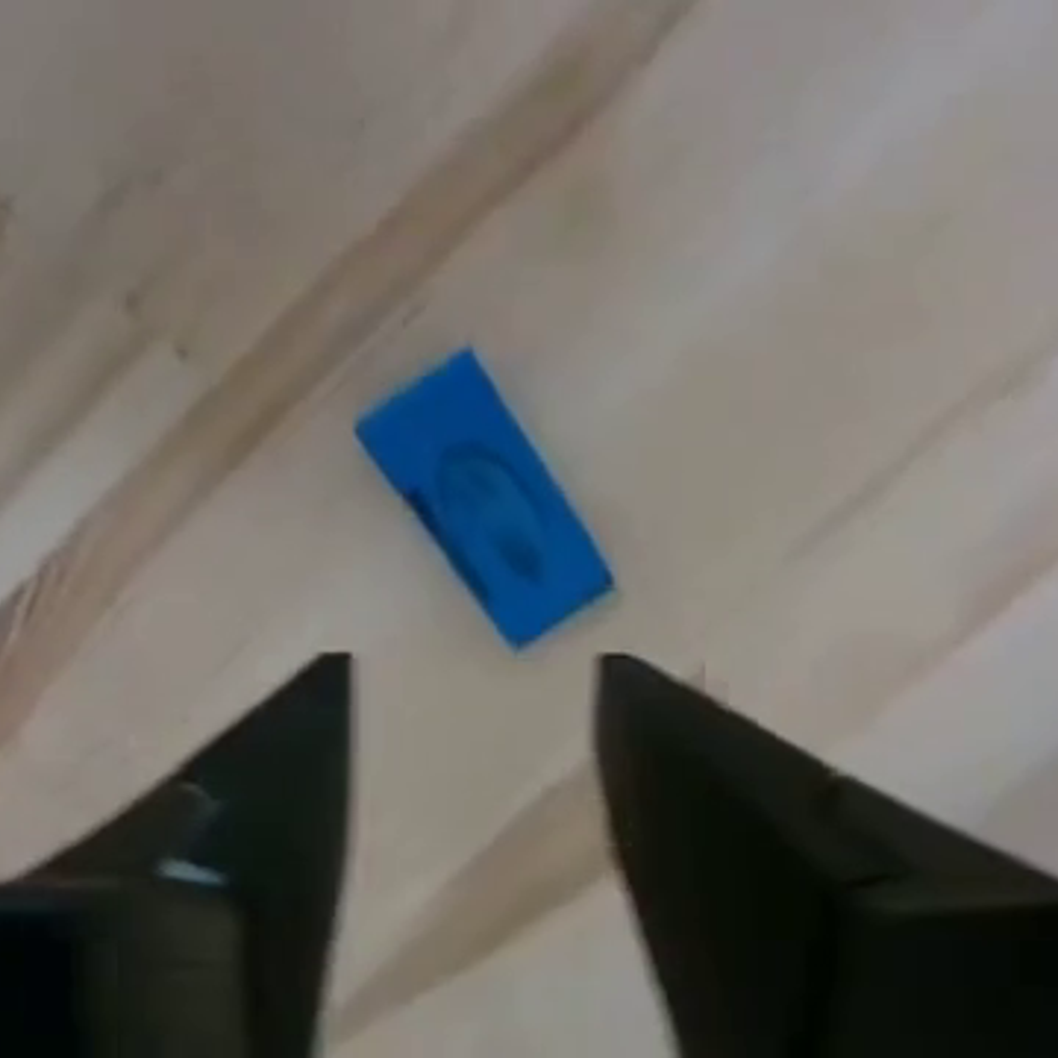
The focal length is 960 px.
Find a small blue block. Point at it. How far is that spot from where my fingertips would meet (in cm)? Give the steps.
Where the fingertips would meet: at (495, 704), depth ≈ 11.0 cm
Small blue block: at (442, 439), depth ≈ 13.4 cm
Forward = object depth - fingertip depth = 13.4 - 11.0 = 2.4 cm
Right of the fingertips ≈ -0.5 cm
Down from the fingertips ≈ -3.3 cm
Total distance = sqrt(forward^2 + right^2 + down^2) = sqrt(2.4^2 + (-0.5)^2 + (-3.3)^2) = 4.1 cm
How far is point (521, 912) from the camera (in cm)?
18.5
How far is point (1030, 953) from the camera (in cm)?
4.4
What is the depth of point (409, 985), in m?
0.19
